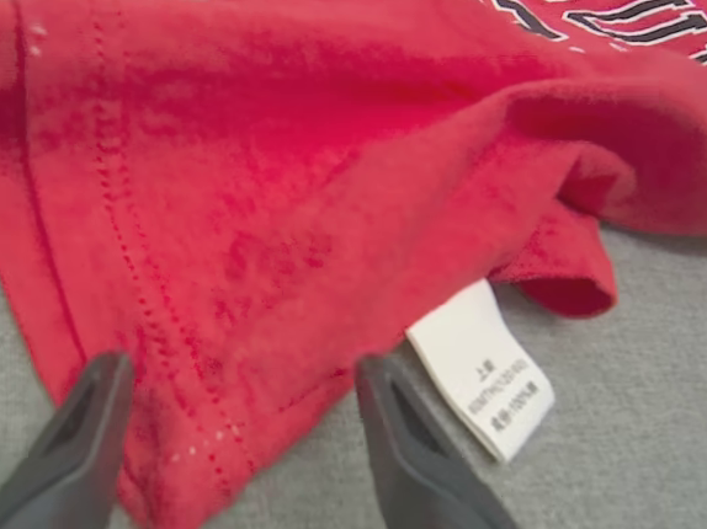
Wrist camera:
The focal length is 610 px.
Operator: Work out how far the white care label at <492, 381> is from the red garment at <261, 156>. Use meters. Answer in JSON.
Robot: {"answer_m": 0.067}
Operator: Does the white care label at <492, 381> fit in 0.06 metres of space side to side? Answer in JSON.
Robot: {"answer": true}
